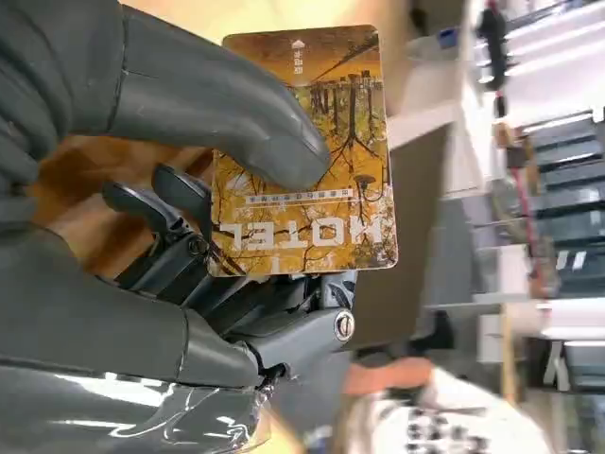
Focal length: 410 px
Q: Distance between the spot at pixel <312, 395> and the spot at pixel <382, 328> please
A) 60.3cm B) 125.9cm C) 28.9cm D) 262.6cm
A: C
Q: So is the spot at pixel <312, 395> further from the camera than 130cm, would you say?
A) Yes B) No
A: B
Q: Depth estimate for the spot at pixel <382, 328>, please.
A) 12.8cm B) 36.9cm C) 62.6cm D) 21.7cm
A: B
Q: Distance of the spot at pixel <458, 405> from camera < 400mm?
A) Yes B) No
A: B
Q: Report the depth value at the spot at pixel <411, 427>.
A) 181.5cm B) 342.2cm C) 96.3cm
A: C
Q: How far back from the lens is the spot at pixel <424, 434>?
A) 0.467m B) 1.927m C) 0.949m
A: C
